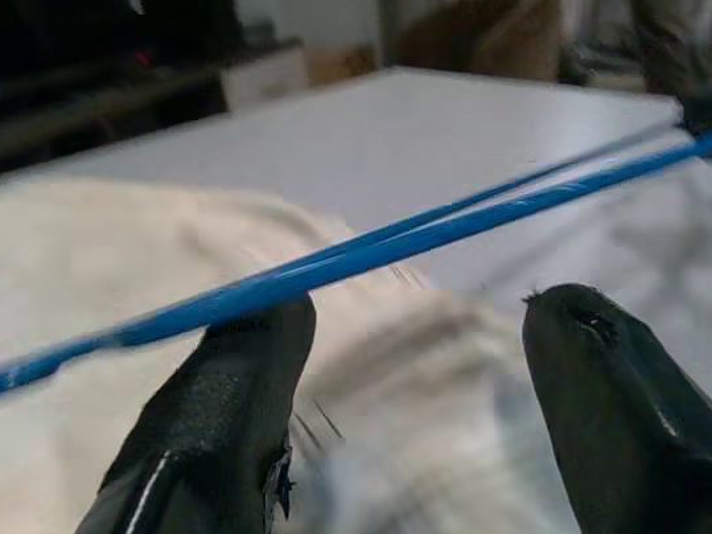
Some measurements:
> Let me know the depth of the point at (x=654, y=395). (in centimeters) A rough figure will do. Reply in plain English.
The z-distance from the camera to the point at (x=654, y=395) is 6 cm.
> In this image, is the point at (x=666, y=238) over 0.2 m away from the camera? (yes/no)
yes
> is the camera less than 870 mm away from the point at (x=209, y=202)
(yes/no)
yes
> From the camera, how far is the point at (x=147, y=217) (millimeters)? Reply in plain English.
The z-distance from the camera to the point at (x=147, y=217) is 376 mm.
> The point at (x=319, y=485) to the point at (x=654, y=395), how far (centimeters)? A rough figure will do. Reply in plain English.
The point at (x=319, y=485) and the point at (x=654, y=395) sit about 12 cm from each other.
